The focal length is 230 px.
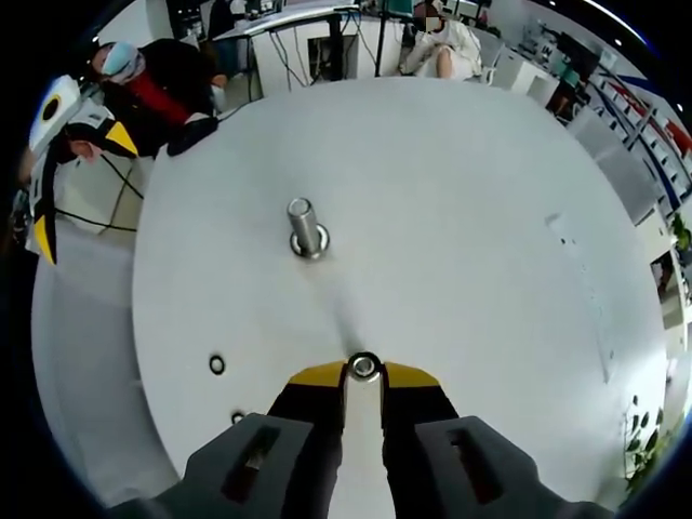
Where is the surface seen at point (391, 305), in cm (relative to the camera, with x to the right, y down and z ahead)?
(3.3, 3.6, 19.8)

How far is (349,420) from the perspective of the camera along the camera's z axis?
0.158 metres

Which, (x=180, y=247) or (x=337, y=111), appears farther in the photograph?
(x=337, y=111)

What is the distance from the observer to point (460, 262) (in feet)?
0.709

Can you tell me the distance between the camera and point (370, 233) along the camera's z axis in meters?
0.226

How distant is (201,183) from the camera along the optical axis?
25.4 cm

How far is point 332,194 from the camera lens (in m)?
0.244

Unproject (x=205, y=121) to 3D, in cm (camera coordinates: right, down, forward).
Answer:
(-26.5, -25.6, 28.8)

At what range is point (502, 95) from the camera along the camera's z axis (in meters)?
0.435

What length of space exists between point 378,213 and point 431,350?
145mm

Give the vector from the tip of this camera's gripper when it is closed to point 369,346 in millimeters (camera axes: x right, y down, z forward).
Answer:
(9, 7, 58)

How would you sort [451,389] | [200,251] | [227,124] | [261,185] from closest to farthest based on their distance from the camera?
[451,389]
[200,251]
[261,185]
[227,124]

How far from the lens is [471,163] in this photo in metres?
0.278

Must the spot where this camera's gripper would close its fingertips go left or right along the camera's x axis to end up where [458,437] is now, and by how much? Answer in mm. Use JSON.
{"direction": "right", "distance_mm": 28}

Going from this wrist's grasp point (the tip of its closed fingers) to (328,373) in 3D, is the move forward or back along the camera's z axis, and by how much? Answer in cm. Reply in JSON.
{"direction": "back", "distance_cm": 3.5}

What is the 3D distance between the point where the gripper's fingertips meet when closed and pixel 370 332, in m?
0.064

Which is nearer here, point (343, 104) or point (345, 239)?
point (345, 239)

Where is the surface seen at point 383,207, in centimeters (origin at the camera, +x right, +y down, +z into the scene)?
(3.1, -6.1, 23.9)

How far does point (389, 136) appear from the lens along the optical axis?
290 mm

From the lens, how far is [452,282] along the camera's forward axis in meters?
0.207

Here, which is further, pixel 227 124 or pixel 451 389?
pixel 227 124

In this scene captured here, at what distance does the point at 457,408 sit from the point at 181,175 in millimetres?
461

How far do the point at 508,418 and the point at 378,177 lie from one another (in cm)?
30.6

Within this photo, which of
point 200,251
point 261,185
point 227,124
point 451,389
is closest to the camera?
point 451,389

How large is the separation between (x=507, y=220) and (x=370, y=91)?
0.344m

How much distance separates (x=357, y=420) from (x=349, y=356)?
0.057 metres

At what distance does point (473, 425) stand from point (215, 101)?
1.366 meters
